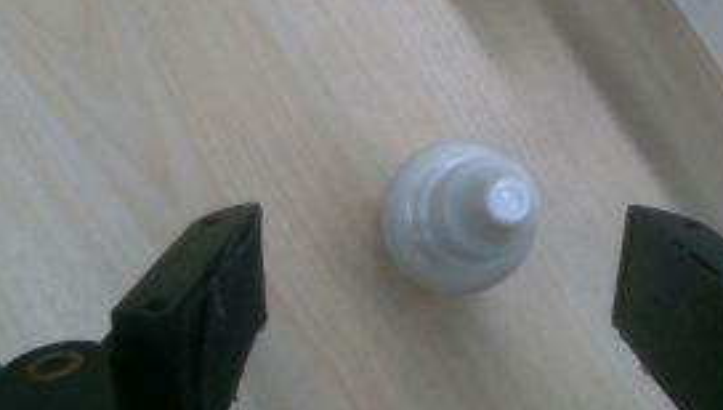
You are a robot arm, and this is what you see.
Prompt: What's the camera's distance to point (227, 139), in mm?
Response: approx. 160mm

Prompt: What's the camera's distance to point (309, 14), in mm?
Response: approx. 163mm

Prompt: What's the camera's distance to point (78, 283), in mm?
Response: approx. 157mm

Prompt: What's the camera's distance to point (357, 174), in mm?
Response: approx. 161mm

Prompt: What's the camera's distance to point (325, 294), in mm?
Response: approx. 159mm

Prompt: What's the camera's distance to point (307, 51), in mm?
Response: approx. 162mm

